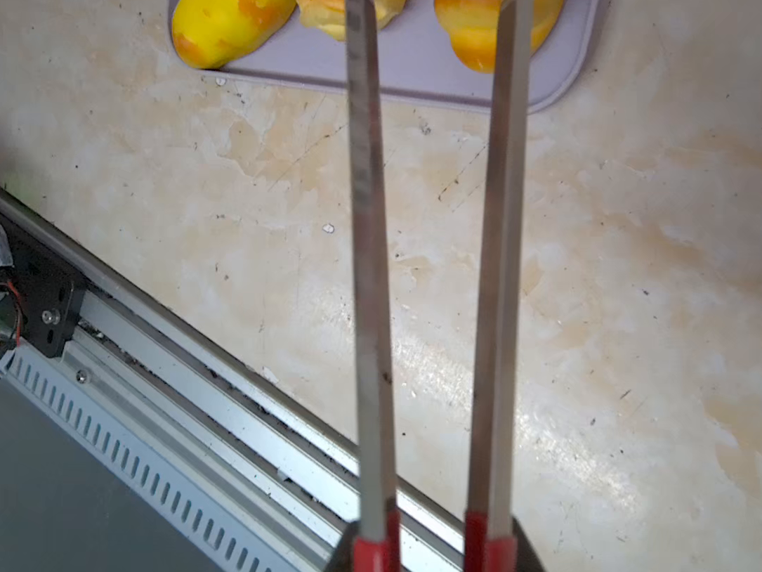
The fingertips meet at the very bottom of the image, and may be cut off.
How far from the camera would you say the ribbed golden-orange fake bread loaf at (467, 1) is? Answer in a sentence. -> The range from the camera to the ribbed golden-orange fake bread loaf at (467, 1) is 216 mm.
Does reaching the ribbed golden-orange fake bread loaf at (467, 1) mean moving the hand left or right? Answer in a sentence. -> Horizontally, the ribbed golden-orange fake bread loaf at (467, 1) is offset from the gripper to the right.
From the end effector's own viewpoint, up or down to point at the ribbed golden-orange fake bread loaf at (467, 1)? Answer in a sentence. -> Seen from the hand camera, aiming at the ribbed golden-orange fake bread loaf at (467, 1) calls for a shift up.
